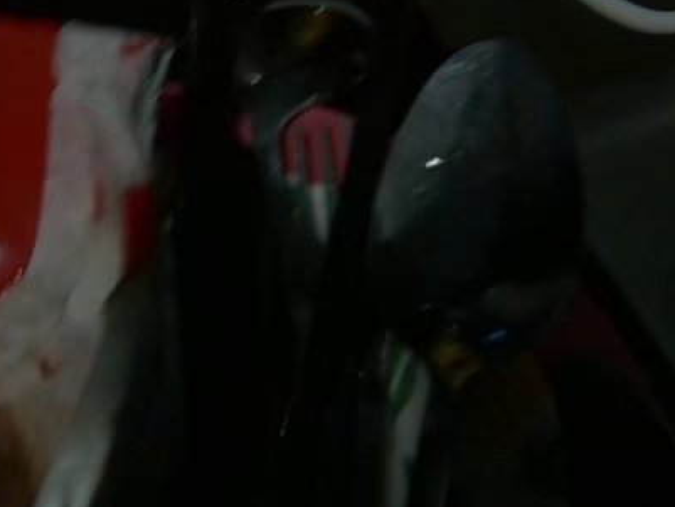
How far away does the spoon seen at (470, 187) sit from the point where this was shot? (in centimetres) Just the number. 9.5
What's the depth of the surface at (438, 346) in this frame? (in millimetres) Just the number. 94
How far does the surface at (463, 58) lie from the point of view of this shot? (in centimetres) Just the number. 10.3
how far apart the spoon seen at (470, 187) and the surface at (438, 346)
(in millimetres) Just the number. 23
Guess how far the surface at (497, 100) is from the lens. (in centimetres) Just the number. 9.8
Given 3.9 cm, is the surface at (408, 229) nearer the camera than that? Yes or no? No.
